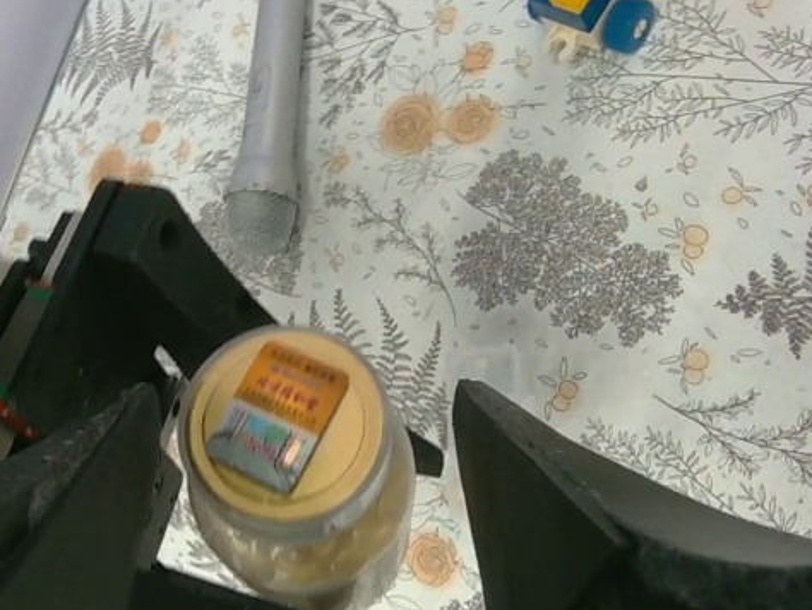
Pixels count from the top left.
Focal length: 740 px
Input: Pick whichever of the jar seen at (309, 540) and the floral table cover seen at (687, 235) is closer to the fingertips. Answer in a sentence.
Output: Between the jar seen at (309, 540) and the floral table cover seen at (687, 235), the closer to the fingers is the jar.
